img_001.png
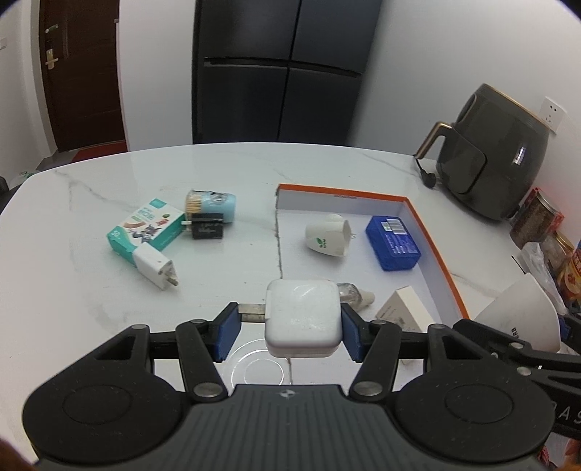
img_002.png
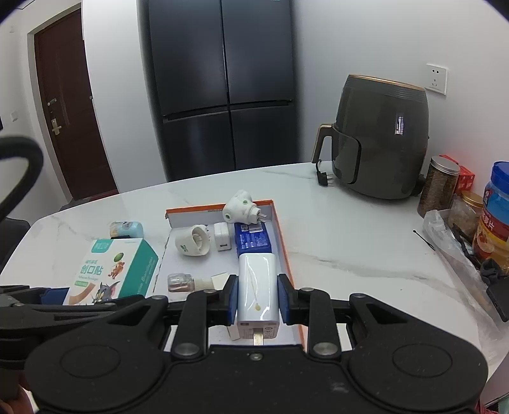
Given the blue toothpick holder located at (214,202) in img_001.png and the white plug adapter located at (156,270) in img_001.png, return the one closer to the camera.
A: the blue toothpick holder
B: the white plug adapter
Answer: B
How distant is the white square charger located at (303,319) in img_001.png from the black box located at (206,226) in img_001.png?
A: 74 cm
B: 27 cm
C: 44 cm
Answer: B
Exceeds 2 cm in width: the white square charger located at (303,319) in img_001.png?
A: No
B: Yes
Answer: B
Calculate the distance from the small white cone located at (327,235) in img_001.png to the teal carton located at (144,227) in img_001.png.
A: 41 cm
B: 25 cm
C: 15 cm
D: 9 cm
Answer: B
